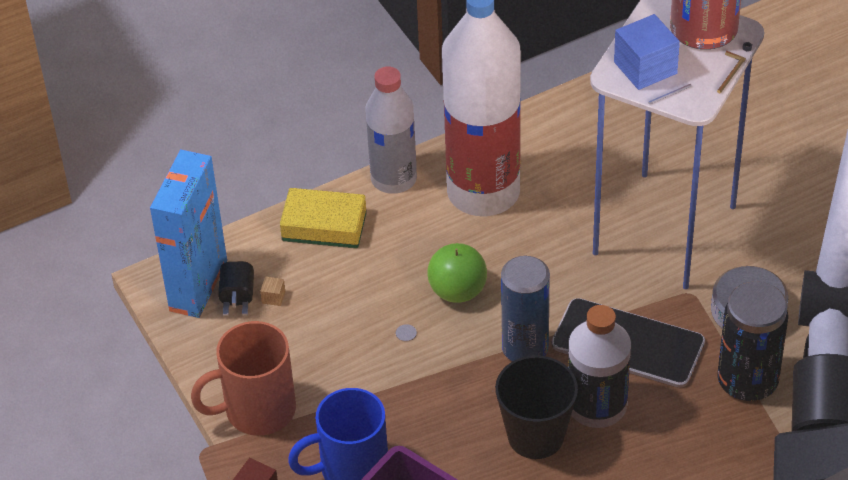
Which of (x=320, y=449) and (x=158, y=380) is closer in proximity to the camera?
(x=320, y=449)

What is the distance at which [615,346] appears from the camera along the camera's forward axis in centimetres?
235.3

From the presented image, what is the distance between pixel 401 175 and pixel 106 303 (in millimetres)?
939

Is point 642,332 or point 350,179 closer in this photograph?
point 642,332

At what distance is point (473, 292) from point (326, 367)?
0.615 feet

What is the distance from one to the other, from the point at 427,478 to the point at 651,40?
51.7 cm

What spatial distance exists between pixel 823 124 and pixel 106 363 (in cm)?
121.1

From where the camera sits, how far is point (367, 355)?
251.2cm

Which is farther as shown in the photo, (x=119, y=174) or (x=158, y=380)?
(x=119, y=174)

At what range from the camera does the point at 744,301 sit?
2.372 metres

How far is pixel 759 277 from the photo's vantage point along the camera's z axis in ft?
8.276

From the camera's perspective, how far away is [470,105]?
2504 mm

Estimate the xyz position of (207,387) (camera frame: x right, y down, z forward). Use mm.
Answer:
(-242, 165, 2489)

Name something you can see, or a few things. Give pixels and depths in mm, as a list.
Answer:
- charger (236, 285): 2542 mm
- hex key (733, 71): 2374 mm

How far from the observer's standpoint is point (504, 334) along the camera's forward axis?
247.2 cm

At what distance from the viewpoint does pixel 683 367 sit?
8.122 feet

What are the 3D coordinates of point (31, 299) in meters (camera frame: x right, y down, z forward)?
(-0.610, 0.092, 3.457)

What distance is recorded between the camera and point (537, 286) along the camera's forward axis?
2397 mm
